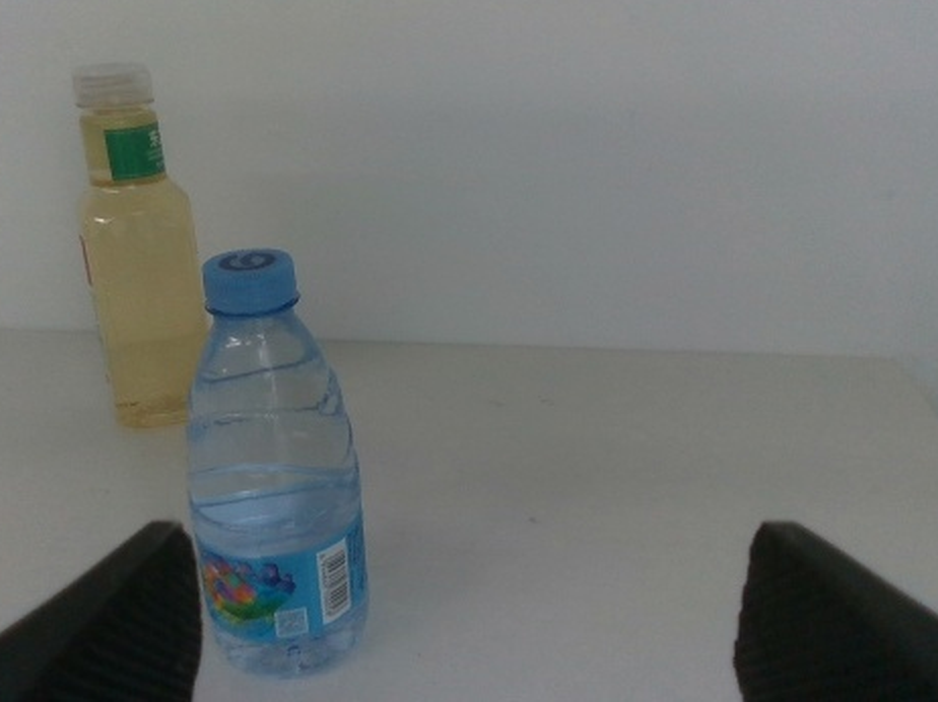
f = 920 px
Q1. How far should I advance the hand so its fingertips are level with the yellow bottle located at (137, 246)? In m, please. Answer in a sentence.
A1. Moving straight along its axis, the tool tip reaches the level of the yellow bottle located at (137, 246) after 0.392 m.

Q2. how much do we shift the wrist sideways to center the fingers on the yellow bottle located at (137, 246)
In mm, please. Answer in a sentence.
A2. The side-to-side move that centers the gripper on the yellow bottle located at (137, 246) is 167 mm left.

